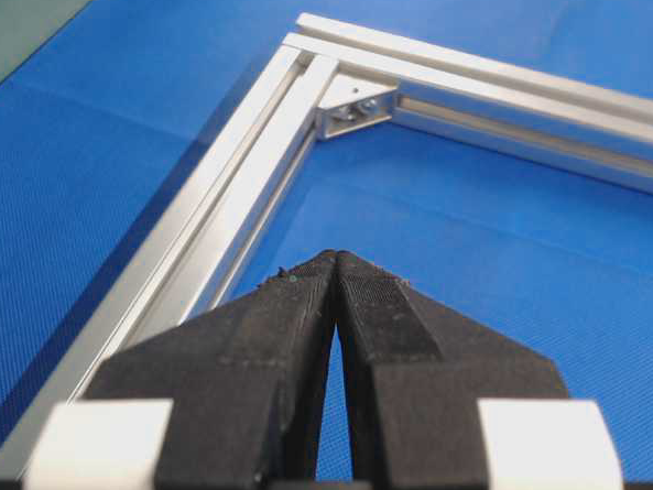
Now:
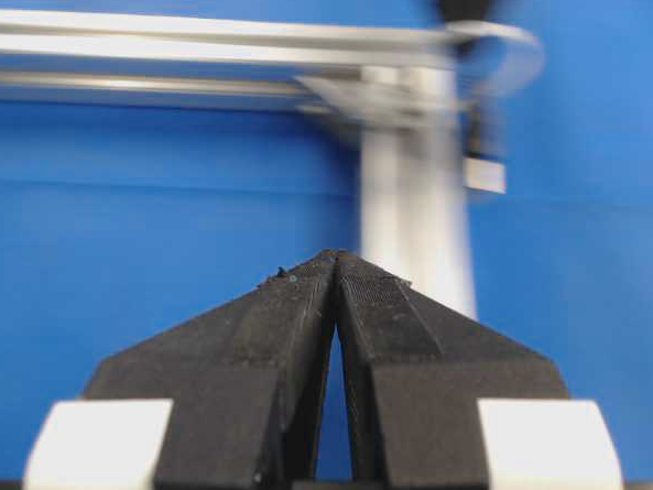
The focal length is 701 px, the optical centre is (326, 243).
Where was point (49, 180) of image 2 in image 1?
[487, 227]
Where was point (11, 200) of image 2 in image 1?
[454, 239]
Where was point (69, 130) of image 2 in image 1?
[504, 181]
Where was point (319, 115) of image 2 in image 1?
out of view
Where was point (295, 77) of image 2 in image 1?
out of view
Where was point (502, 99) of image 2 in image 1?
out of view
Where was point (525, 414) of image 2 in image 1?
on the gripper
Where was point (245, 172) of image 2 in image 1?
out of view
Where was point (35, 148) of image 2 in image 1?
[473, 191]
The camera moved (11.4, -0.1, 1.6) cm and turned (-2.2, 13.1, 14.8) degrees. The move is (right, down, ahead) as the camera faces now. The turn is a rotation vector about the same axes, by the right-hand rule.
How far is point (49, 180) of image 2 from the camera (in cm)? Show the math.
Match in image 1: (487, 227)
Lens distortion: small
With the camera's turn undone = (487, 227) rotated by (2.2, -13.1, -14.8) degrees = (313, 182)
Shift in x = 313 − 49 = 264 px
Pixels from centre = 313 − 326 = -13 px
Depth = (focal length × move right − pixels from centre × move ahead) ÷ shift = (701 × 11.4 − (-13) × 1.6) ÷ 264 = (7991.4 − (-20.8)) ÷ 264 = 8012.2 ÷ 264 = 30.3 cm
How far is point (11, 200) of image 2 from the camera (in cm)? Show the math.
Match in image 1: (454, 239)
Lens distortion: small
With the camera's turn undone = (454, 239) rotated by (2.2, -13.1, -14.8) degrees = (285, 201)
Shift in x = 285 − 11 = 274 px
Pixels from centre = 285 − 326 = -41 px
Depth = (focal length × move right − pixels from centre × move ahead) ÷ shift = (701 × 11.4 − (-41) × 1.6) ÷ 274 = (7991.4 − (-65.6)) ÷ 274 = 8057 ÷ 274 = 29.4 cm
